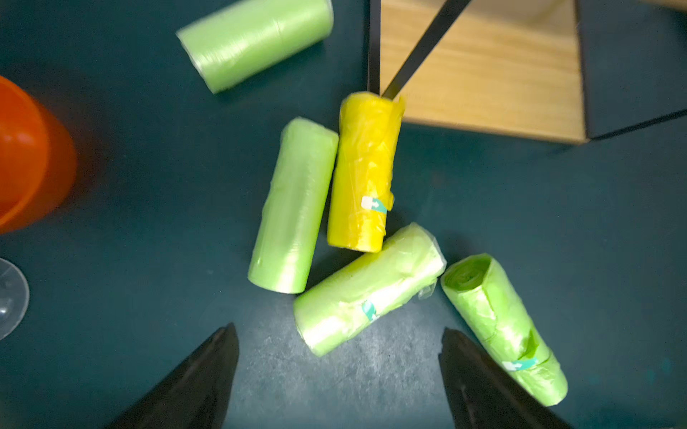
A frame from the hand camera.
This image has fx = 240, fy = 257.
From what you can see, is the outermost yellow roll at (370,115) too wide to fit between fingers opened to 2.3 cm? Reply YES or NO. YES.
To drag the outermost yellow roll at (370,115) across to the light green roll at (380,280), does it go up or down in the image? down
